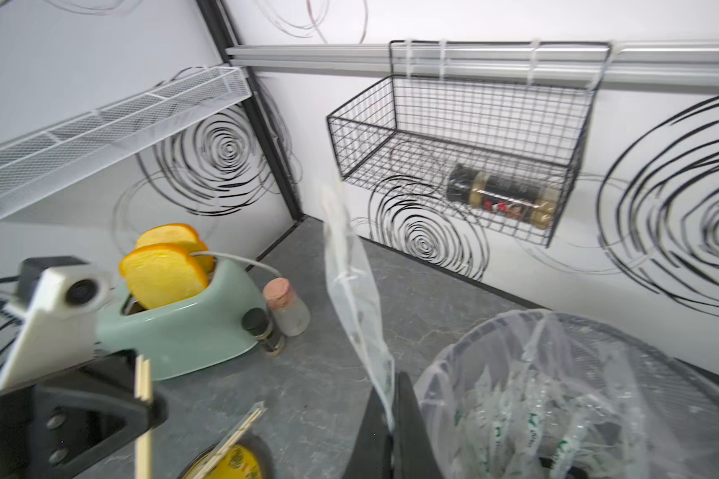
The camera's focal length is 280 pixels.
From the viewpoint of this photo, the spice jar near (291, 312) is 21.2 inches away.
